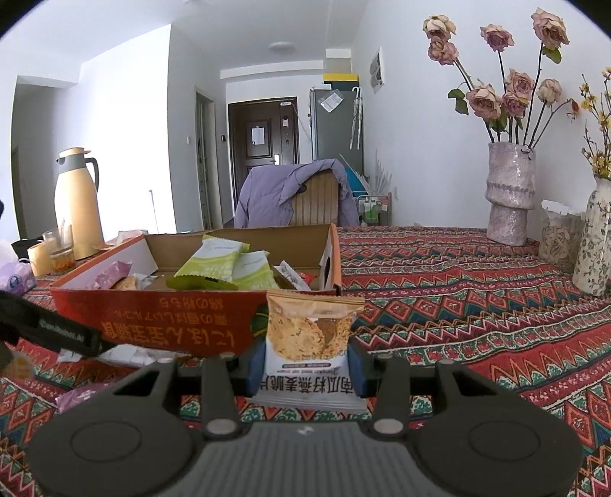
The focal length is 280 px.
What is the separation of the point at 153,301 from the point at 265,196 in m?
1.075

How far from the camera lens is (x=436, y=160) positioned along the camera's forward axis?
45.83 inches

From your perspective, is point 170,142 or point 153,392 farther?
point 170,142

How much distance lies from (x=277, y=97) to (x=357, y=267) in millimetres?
4698

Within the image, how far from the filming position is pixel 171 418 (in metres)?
0.054

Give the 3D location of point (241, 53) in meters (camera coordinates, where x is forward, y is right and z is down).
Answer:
(3.031, -0.923, -3.162)

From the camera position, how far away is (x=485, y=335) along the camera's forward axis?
0.242 m

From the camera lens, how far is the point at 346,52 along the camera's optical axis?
9.343 ft

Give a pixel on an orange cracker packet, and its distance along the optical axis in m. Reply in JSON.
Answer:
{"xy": [311, 344], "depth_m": 0.129}

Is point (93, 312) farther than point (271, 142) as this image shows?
No

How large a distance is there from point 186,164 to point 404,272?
124.68 inches

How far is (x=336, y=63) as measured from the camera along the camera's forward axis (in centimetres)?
297.1

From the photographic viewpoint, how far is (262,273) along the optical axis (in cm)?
27.8

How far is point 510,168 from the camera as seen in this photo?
47.8 centimetres

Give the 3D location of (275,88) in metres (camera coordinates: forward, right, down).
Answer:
(3.980, -0.513, -3.129)

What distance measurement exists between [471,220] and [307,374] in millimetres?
1052

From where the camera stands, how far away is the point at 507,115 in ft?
1.327
